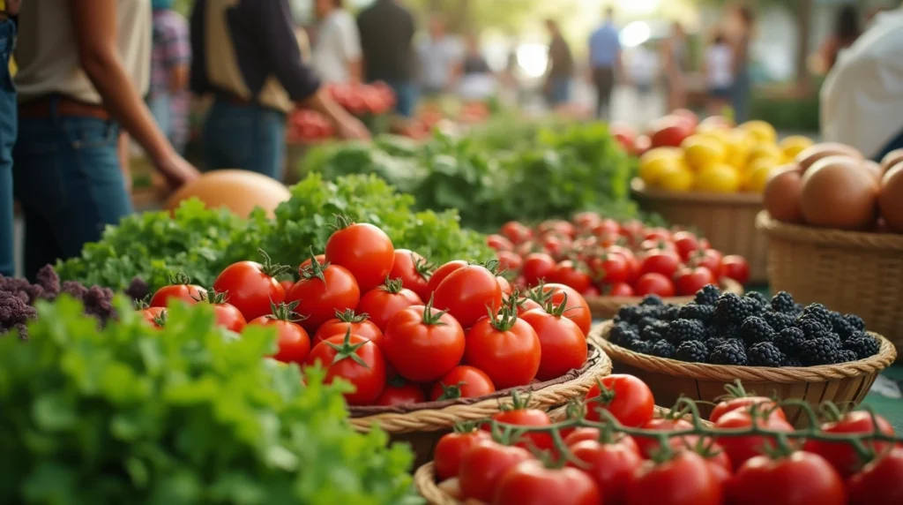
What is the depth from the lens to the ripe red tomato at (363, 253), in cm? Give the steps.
Opposite edges: (336, 230), (388, 275)
Physical span parallel to the image plane ≈ 17.5 cm
Apparent span = √((388 − 336)² + (275 − 230)²) = 69 px
Focal length ≈ 860 px
Distance from the camera = focal length × physical span ÷ apparent span = 860 × 17.5 ÷ 69 = 218.1 cm
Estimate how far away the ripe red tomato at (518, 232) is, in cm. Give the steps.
Opposite edges: (506, 223), (528, 241)
Physical span parallel to the image plane ≈ 13.9 cm
Apparent span = √((528 − 506)² + (241 − 223)²) = 28 px
Distance from the camera = focal length × physical span ÷ apparent span = 860 × 13.9 ÷ 28 = 426.9 cm
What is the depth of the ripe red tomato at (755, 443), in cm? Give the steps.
Opposite edges: (732, 464), (791, 425)
Physical span parallel to the image plane ≈ 13.5 cm
Apparent span = √((791 − 732)² + (464 − 425)²) = 71 px
Distance from the camera = focal length × physical span ÷ apparent span = 860 × 13.5 ÷ 71 = 163.5 cm
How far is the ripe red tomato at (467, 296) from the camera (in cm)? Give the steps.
Opposite edges: (435, 308), (493, 274)
Physical span parallel to the image plane ≈ 15.9 cm
Apparent span = √((493 − 435)² + (308 − 274)²) = 67 px
Distance from the camera = focal length × physical span ÷ apparent span = 860 × 15.9 ÷ 67 = 204.1 cm
